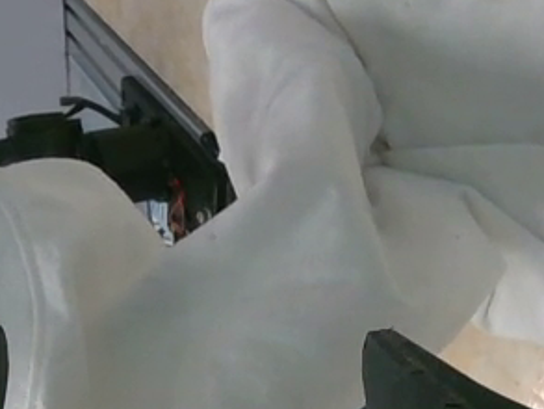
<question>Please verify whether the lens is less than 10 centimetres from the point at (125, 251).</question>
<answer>No.</answer>
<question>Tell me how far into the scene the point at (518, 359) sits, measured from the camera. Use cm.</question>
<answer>~29.8 centimetres.</answer>
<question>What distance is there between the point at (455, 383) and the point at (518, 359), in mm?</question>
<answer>~201 millimetres.</answer>
